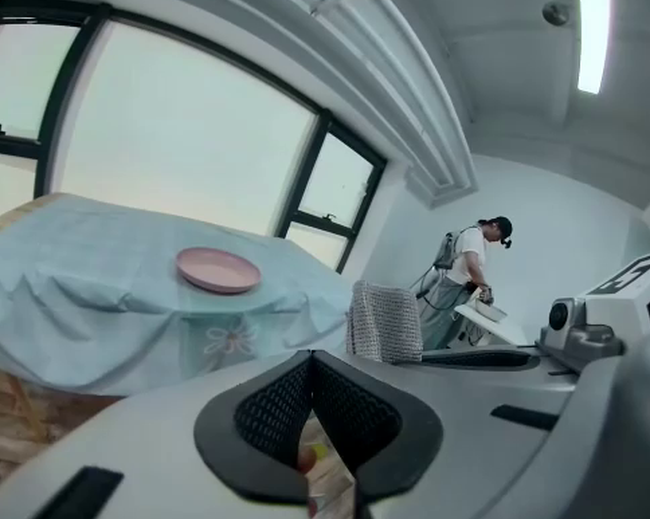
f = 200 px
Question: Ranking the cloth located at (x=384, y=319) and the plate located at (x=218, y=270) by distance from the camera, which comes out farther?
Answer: The plate is the farther one.

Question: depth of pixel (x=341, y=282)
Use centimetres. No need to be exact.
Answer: I'd say 93 centimetres.

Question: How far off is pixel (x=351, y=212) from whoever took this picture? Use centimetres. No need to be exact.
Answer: Close to 205 centimetres.

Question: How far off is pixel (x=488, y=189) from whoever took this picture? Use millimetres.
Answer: Its depth is about 2009 millimetres.

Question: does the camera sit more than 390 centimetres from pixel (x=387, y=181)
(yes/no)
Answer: no

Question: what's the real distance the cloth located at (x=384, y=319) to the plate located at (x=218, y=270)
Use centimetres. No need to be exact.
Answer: About 58 centimetres, straight-line.

